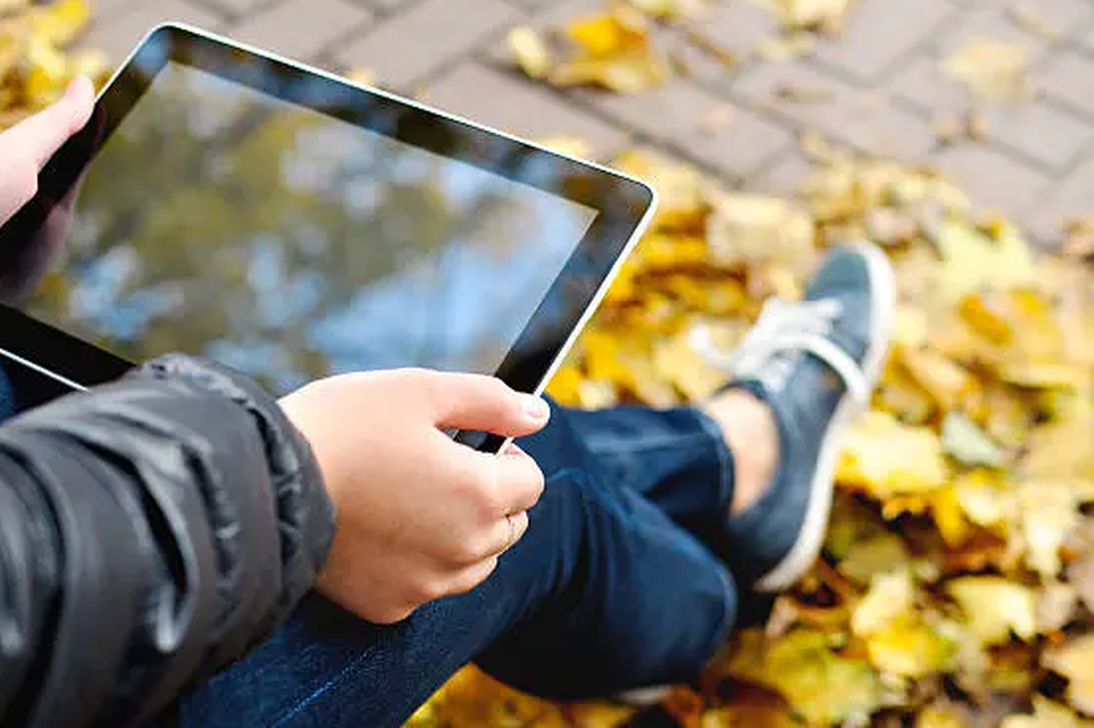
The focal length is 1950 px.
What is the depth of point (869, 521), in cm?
107.6
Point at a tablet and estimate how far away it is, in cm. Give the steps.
Location: (293, 232)
Endpoints: (2, 232), (638, 232)
Apparent size = 638 - 2 = 636 px
Actual size ≈ 27.1 cm
Distance = focal length × actual size / apparent size = 1950 × 27.1 / 636 = 83.1 cm
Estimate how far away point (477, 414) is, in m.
0.738
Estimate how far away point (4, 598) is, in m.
0.606
